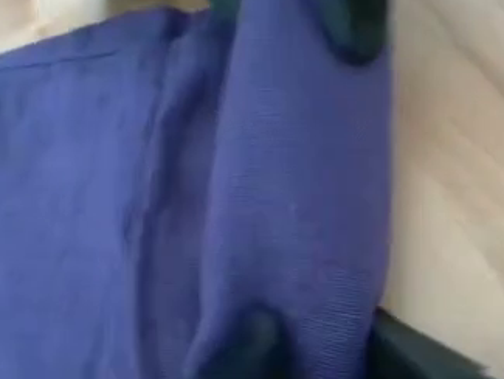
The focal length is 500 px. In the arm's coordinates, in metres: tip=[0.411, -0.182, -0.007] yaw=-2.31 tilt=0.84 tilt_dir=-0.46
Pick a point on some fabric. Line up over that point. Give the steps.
Fabric: pixel (47, 208)
Going straight down, the gripper lands at: (323, 342)
Error right in the image ≈ -0.088 m
Error up in the image ≈ 0.051 m
Image right, in the arm's axes = (cos(yaw), sin(yaw)) = (cos(-2.31), sin(-2.31)) = (-0.674, -0.739)
Image up, in the arm's axes = (-sin(yaw), cos(yaw)) = (0.739, -0.674)
Move = error right · image right + error up · image up = -0.088 · (-0.674, -0.739) + 0.051 · (0.739, -0.674) = (0.097, 0.031) m
Goal = tip + move = (0.411, -0.182) + (0.097, 0.031) = (0.508, -0.151) m
Distance to move = √(0.097² + 0.031²) = 0.102 m
Lined up already (within 0.02 m)? 0.102 ≥ 0.02, so no
